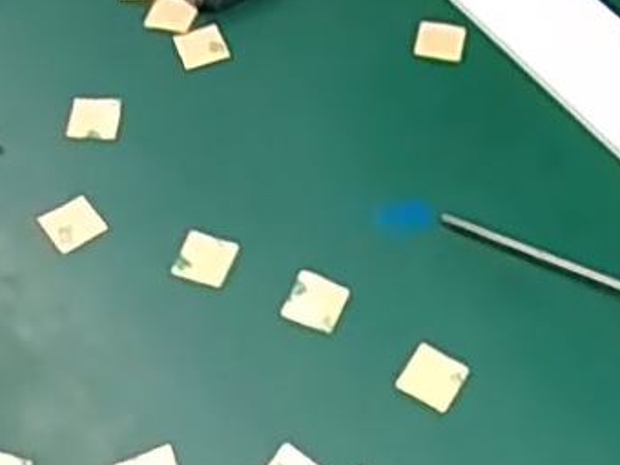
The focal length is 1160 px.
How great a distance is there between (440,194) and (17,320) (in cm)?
12.9

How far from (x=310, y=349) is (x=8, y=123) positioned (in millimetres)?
127

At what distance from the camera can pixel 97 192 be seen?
359mm

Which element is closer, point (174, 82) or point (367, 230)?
point (367, 230)

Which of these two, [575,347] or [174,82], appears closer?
[575,347]

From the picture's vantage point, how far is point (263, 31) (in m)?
0.396

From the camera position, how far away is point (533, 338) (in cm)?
32.6

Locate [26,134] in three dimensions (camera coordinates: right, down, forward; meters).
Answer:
(-0.090, -0.032, 0.373)

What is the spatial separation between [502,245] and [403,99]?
0.207 ft

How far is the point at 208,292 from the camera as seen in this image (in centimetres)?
33.9

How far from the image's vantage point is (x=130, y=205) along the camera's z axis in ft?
1.167

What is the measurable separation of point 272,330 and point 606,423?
0.096m

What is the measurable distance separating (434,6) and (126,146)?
11.7cm

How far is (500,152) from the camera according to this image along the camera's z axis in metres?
0.365

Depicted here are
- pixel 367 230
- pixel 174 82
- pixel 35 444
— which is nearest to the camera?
pixel 35 444

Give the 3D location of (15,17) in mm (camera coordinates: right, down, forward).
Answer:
(-101, -74, 401)

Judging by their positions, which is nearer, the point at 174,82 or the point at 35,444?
the point at 35,444

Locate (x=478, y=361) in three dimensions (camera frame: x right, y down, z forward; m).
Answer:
(0.047, 0.036, 0.322)

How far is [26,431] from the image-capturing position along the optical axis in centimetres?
31.5

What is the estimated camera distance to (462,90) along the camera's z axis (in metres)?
0.378

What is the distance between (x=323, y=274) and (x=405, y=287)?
0.024 m

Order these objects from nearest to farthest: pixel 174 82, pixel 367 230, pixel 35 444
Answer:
pixel 35 444, pixel 367 230, pixel 174 82

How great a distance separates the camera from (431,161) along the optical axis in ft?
1.180
